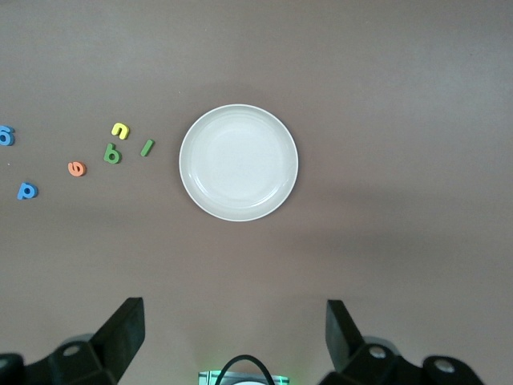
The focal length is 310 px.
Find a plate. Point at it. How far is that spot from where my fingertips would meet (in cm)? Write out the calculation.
Where the fingertips would meet: at (238, 306), depth ≈ 16.4 cm
Plate: at (239, 162), depth ≈ 54.0 cm
Ahead = object depth - fingertip depth = 54.0 - 16.4 = 37.6 cm
Right of the fingertips ≈ -2.3 cm
Down from the fingertips ≈ -11.4 cm
Distance = sqrt(ahead^2 + right^2 + down^2) = sqrt(37.6^2 + (-2.3)^2 + (-11.4)^2) = 39.4 cm
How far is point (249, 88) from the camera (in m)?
0.512
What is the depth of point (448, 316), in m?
0.626
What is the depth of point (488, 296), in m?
0.614
